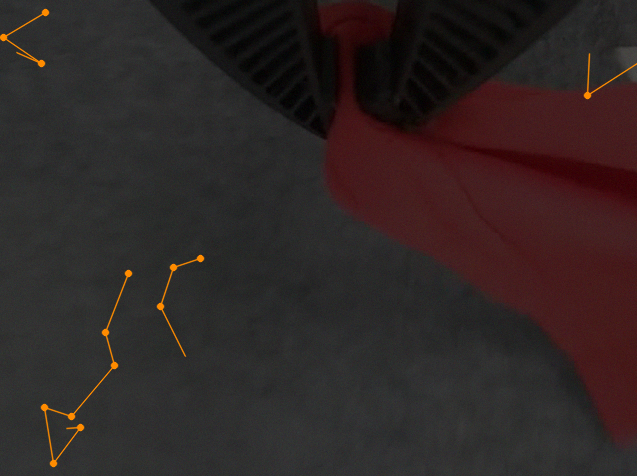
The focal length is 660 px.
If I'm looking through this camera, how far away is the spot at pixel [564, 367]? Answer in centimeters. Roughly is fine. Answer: 32
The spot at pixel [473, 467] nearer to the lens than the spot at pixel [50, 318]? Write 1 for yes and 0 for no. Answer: 1
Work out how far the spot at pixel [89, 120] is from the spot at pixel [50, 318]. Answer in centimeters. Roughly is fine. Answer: 13
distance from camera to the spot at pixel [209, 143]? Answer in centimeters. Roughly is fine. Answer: 37
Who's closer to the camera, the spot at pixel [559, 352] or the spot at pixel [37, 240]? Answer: spot at pixel [559, 352]
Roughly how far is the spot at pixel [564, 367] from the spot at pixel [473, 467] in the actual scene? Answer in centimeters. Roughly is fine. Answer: 7
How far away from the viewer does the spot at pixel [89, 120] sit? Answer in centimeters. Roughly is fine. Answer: 39
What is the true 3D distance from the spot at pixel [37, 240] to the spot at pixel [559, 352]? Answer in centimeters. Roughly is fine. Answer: 31
